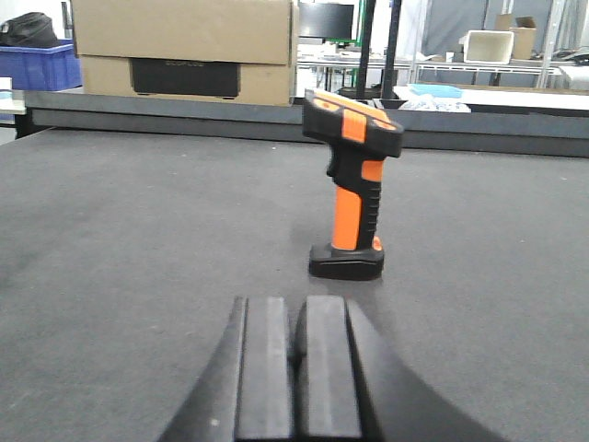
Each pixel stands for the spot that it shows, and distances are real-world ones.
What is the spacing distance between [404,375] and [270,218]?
0.535 metres

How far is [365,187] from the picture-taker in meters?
0.441

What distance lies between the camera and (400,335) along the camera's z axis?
0.386 m

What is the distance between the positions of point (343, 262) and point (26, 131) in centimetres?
93.6

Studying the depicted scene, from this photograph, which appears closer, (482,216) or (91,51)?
(482,216)

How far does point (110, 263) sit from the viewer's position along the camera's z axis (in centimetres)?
48.2

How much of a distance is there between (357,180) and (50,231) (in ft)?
1.235

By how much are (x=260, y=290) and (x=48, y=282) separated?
0.672 feet

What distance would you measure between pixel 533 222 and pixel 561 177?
0.903 ft

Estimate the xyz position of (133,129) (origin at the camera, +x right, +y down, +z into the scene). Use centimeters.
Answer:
(-37.9, -18.4, 107.2)

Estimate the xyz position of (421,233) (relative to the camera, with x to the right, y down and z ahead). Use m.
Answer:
(0.163, 0.033, 0.589)

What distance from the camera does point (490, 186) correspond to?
0.781 meters

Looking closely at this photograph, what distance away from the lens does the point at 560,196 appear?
741 millimetres

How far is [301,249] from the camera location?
535 mm

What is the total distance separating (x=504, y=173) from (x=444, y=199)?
0.220 meters

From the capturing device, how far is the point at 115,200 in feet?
2.161

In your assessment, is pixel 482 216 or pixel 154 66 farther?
pixel 154 66

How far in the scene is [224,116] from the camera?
3.413ft

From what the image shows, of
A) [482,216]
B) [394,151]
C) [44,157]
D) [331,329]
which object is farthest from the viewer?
[44,157]

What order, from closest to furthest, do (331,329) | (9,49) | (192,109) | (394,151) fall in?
1. (331,329)
2. (394,151)
3. (192,109)
4. (9,49)

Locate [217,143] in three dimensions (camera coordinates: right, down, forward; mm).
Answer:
(-170, -142, 999)

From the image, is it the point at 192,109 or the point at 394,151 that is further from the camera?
the point at 192,109

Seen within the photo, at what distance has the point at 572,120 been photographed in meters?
0.980
